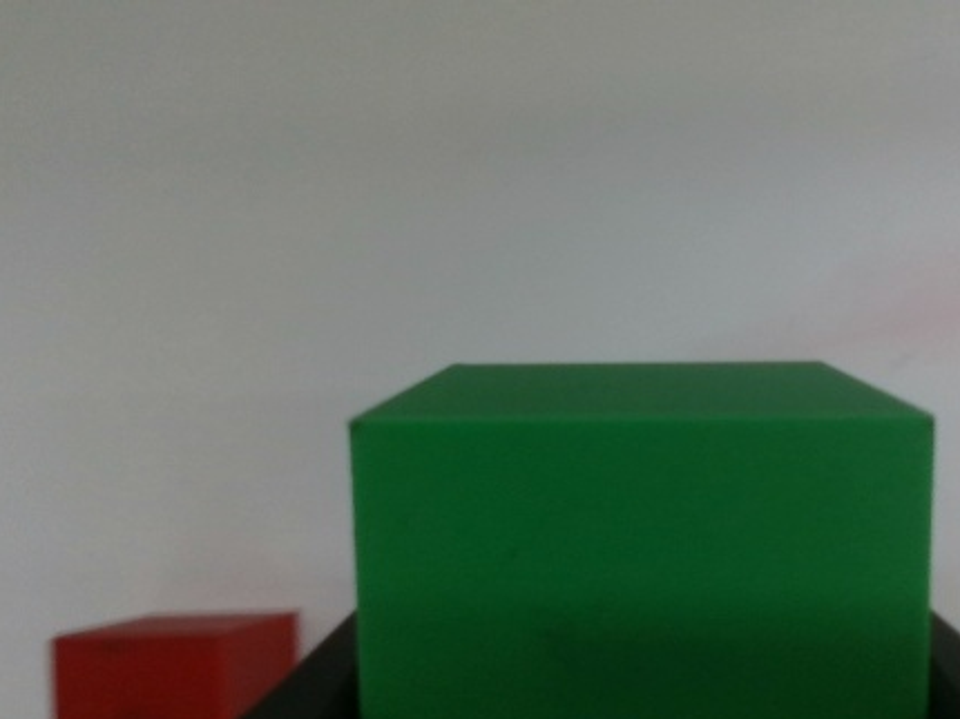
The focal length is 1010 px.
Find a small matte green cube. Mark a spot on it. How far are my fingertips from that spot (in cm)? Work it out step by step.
Where the fingertips would meet: at (659, 668), depth ~ 11.9 cm
Small matte green cube: at (644, 525), depth ~ 9.3 cm
Ahead = object depth - fingertip depth = 9.3 - 11.9 = -2.6 cm
Right of the fingertips ~ -0.3 cm
Down from the fingertips ~ -2.0 cm
Straight-line distance = sqrt(ahead**2 + right**2 + down**2) = sqrt((-2.6)**2 + (-0.3)**2 + (-2.0)**2) = 3.3 cm
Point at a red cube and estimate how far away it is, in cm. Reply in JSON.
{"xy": [159, 677], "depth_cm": 27.2}
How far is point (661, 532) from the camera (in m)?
0.093
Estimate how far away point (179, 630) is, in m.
0.285
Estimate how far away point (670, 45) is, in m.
0.331
